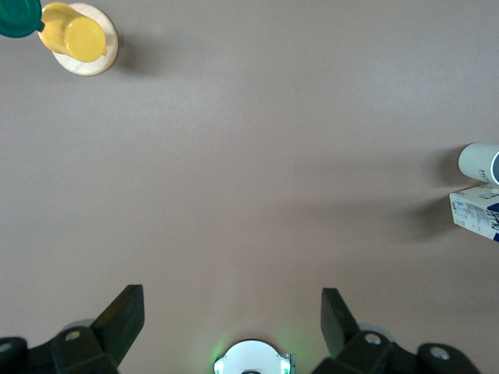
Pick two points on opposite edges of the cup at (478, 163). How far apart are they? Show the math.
Physical size ~ 7.7 cm
Edges: (478, 143), (478, 180)
Size in the image = 180 - 143 = 37 px
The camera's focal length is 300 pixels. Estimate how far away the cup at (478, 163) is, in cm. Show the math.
Distance = focal length * physical size / size in the image = 300 * 7.7 / 37 = 62.4 cm
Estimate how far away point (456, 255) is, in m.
0.690
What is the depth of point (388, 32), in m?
0.589
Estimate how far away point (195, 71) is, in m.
0.608
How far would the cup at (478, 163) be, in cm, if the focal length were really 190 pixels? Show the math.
Distance = focal length * physical size / size in the image = 190 * 7.7 / 37 = 39.5 cm
